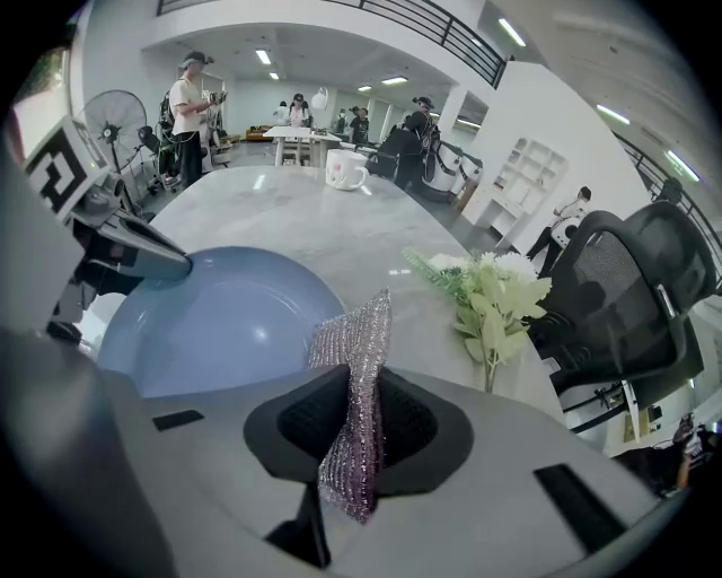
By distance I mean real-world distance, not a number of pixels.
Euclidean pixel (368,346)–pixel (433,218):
45.3 centimeters.
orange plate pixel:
No orange plate in this image.
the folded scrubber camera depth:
9.9 centimeters.
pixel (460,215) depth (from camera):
291.1 centimeters.
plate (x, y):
(225,321)
